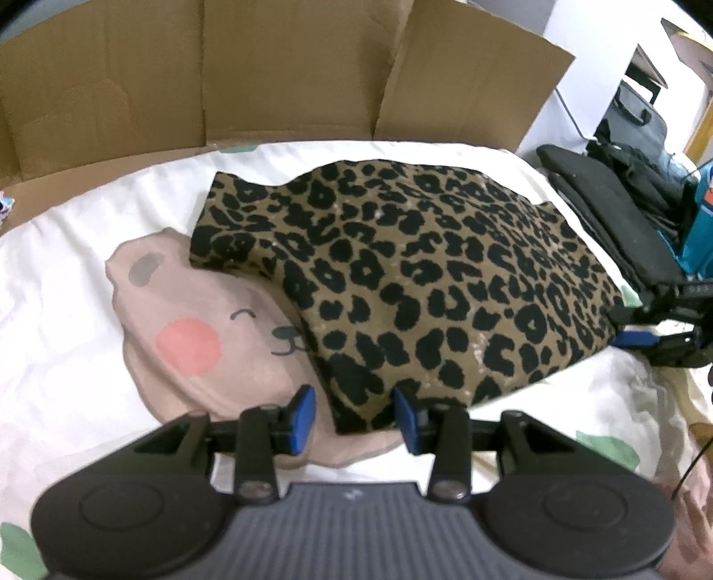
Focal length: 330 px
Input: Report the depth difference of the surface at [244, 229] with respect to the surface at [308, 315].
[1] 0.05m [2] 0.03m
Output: [2]
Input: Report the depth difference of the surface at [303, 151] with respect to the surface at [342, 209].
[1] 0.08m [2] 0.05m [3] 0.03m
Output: [1]
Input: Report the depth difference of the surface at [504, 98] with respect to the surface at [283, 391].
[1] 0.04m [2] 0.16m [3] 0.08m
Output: [2]
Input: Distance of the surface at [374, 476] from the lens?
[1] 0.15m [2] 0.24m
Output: [1]
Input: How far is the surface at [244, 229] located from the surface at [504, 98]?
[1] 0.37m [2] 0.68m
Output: [1]
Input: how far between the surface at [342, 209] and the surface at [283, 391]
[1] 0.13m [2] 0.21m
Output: [1]
